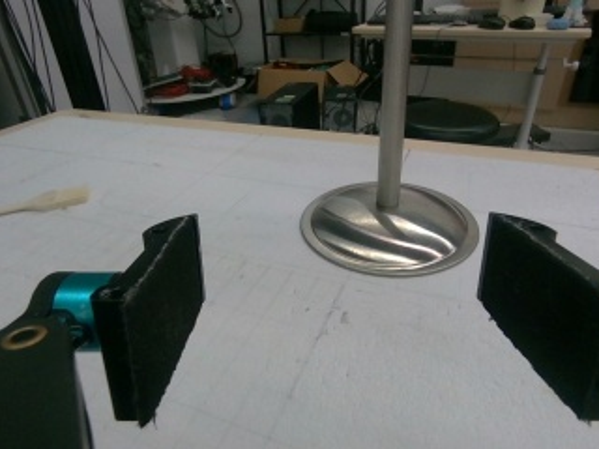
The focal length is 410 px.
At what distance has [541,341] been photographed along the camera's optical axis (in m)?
0.080

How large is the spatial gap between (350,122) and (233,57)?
188.1 centimetres

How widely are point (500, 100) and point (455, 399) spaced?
1944 millimetres

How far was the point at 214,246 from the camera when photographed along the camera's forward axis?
0.330m

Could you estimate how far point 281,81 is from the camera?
8.984ft

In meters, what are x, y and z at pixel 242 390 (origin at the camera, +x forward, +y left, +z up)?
(0.214, 0.030, -0.088)

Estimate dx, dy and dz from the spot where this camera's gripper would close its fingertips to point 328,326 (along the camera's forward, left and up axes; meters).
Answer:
(0.136, -0.009, -0.054)

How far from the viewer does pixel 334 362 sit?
0.225 metres

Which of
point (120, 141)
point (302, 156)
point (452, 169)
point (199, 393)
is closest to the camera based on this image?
point (199, 393)

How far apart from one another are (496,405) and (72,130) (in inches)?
26.28

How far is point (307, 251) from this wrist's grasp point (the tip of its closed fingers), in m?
0.204

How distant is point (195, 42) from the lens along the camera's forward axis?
10.659 feet

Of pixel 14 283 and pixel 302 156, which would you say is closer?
pixel 14 283

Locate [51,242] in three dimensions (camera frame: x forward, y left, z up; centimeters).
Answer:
(34.8, 21.4, -1.5)

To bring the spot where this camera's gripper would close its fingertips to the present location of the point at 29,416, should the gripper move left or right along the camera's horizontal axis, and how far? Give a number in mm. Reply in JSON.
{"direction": "left", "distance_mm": 39}

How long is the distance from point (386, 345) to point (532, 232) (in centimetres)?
16.3

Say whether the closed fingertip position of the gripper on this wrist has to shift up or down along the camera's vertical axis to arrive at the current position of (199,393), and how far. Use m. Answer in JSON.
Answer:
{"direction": "down", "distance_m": 0.081}

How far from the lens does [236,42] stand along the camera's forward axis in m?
3.449

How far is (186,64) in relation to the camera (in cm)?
315.3

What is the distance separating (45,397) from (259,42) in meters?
3.703

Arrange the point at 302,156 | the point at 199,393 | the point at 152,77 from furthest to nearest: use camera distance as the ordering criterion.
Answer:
the point at 152,77 > the point at 302,156 > the point at 199,393

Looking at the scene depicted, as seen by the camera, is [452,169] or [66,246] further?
[452,169]

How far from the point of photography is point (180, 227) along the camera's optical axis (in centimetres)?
8.8

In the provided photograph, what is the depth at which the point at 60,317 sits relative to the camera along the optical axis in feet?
0.227

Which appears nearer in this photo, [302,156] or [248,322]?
[248,322]

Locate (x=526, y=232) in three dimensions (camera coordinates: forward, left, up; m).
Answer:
(0.085, -0.048, -0.002)
